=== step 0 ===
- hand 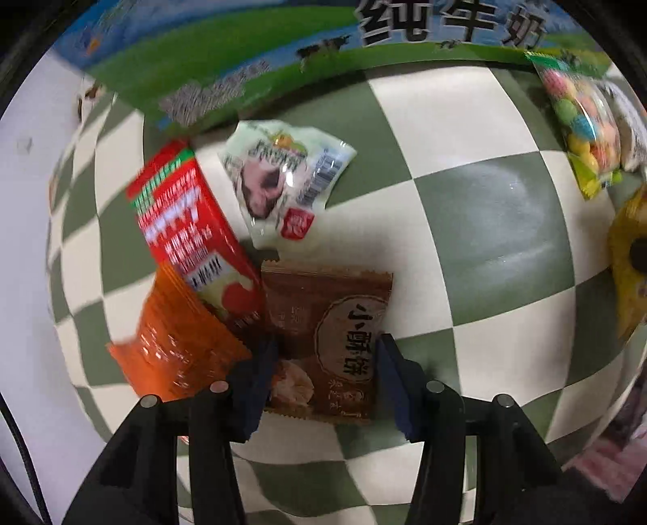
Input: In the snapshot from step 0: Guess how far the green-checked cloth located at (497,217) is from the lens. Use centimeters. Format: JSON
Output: {"estimate_cm": 8.1}
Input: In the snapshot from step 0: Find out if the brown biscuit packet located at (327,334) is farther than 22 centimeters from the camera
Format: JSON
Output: {"estimate": false}
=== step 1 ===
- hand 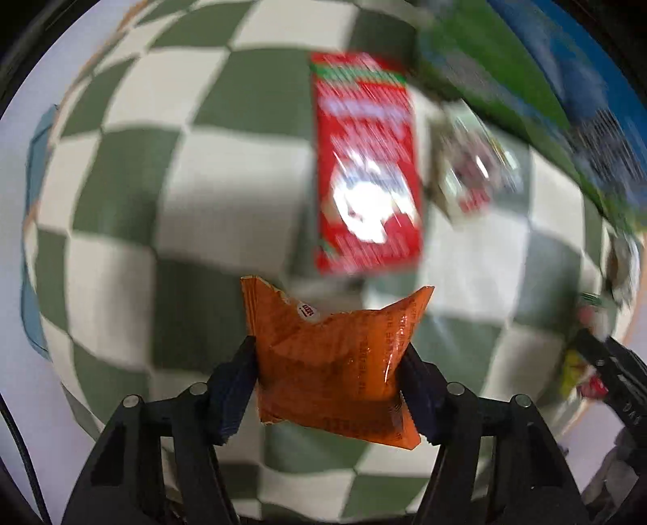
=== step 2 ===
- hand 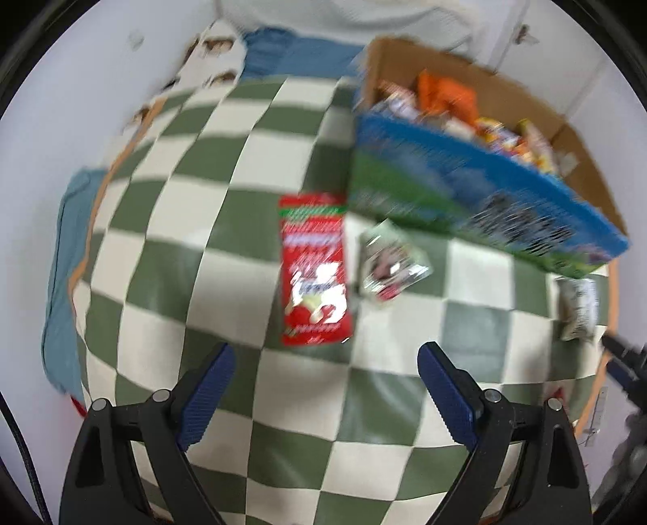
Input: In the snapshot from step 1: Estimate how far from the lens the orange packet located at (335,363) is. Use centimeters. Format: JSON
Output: {"estimate_cm": 8.0}
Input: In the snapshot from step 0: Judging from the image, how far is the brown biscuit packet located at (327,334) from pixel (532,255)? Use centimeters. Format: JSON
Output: {"estimate_cm": 9.6}
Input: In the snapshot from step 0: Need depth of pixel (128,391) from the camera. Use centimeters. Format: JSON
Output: {"estimate_cm": 12.7}
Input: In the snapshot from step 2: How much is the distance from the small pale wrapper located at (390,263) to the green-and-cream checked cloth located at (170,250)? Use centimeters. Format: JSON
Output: {"estimate_cm": 21.0}
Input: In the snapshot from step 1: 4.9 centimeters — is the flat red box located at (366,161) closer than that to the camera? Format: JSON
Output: {"estimate": false}
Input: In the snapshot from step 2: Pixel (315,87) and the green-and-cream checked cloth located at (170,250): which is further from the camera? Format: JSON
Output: {"estimate": "pixel (315,87)"}
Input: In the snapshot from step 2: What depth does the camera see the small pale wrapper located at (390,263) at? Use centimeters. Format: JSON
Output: {"estimate_cm": 19.7}
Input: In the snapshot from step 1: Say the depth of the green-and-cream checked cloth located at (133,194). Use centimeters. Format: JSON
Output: {"estimate_cm": 10.6}
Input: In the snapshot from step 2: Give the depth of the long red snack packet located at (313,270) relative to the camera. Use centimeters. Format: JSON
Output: {"estimate_cm": 20.6}
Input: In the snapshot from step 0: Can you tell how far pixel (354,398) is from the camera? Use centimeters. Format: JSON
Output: {"estimate_cm": 10.4}
